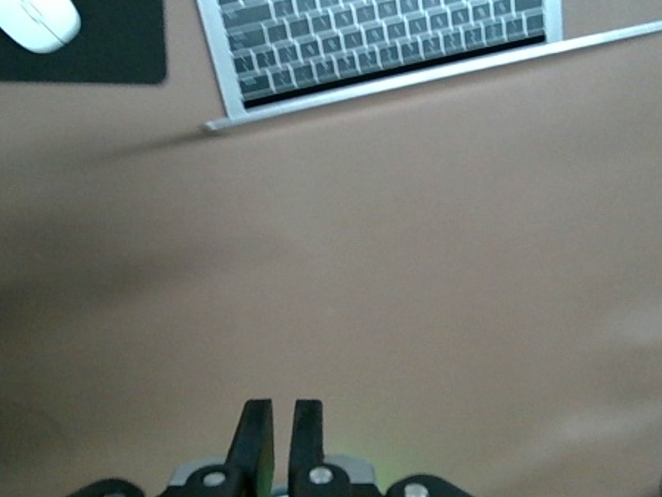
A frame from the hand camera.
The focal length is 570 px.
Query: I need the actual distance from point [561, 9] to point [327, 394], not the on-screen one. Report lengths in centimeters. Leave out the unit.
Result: 44.1
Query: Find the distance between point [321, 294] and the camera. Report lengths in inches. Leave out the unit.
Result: 22.6
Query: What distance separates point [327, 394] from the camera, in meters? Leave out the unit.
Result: 0.624
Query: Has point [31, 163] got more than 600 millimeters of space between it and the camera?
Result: No.
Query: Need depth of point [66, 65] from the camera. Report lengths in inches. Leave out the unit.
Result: 17.8
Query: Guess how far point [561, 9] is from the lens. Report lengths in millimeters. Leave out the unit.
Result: 488
